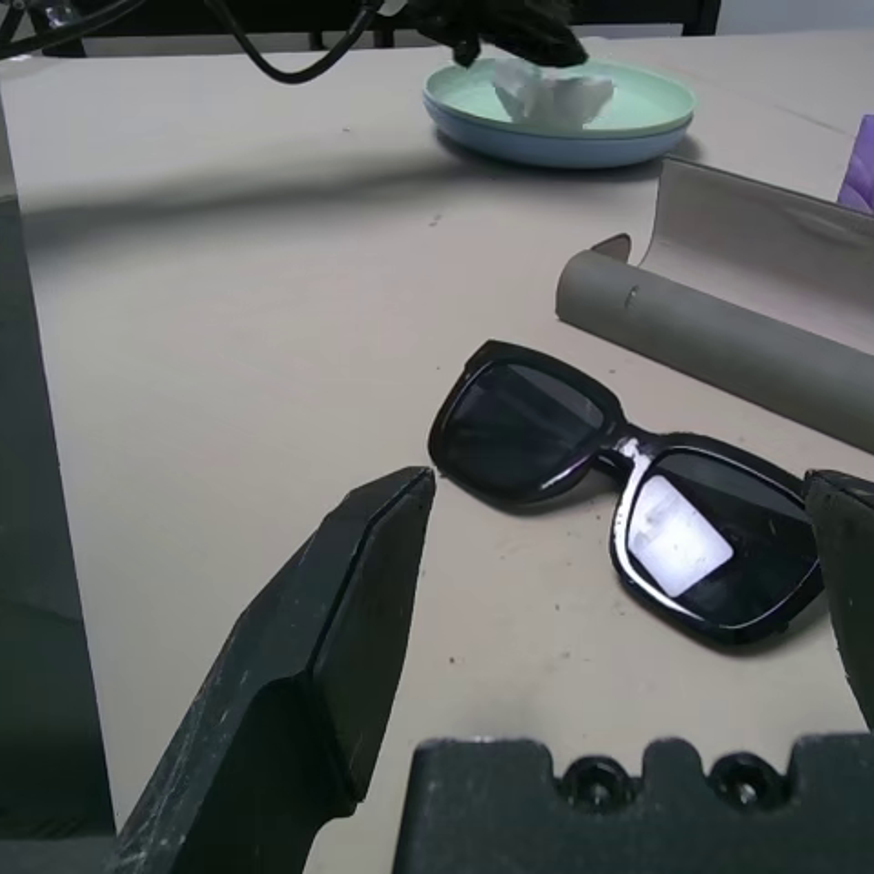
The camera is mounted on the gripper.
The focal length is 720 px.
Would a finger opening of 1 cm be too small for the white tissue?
Yep

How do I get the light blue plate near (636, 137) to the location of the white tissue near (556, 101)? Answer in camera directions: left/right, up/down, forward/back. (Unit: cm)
left by 4.9, then up by 2.6, then forward by 0.8

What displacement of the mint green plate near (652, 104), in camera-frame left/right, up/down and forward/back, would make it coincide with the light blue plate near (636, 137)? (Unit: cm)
left by 2.4, then down by 6.4, then back by 9.3

